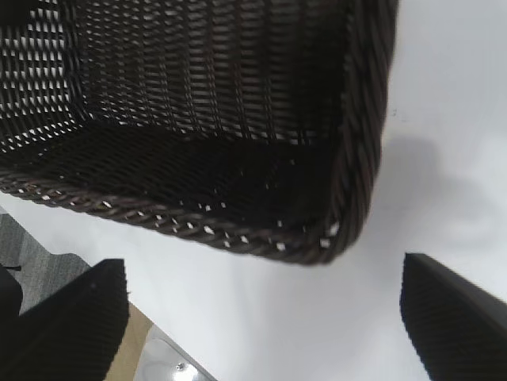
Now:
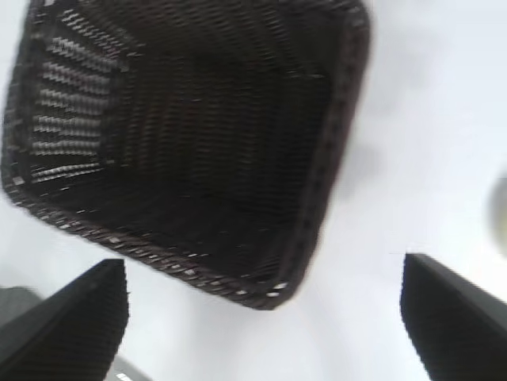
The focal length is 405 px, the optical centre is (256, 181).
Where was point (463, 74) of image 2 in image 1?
out of view
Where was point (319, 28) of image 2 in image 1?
out of view
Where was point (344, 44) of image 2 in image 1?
out of view
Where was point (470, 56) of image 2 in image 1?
out of view
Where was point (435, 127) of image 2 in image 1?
out of view
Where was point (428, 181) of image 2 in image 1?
out of view
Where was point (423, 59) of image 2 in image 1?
out of view
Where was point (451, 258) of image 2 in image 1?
out of view
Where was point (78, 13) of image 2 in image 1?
out of view
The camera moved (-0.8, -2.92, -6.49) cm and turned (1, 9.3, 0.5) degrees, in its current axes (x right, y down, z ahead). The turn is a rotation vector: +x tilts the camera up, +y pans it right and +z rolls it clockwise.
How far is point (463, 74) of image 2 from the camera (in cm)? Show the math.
Match in image 1: out of view, so can't triangulate
Estimated depth ≈ 30.1 cm
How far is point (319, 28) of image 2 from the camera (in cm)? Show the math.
Match in image 1: out of view, so can't triangulate
Estimated depth ≈ 26.5 cm
